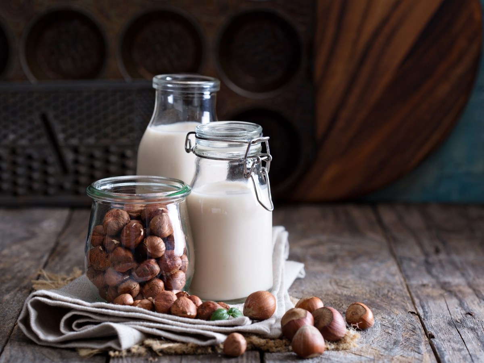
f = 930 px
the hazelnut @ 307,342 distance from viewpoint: 58.5cm.
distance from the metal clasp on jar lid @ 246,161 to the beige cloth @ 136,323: 13.1cm.
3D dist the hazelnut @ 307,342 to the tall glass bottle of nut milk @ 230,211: 10.6cm.
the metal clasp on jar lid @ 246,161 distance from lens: 62.9cm.
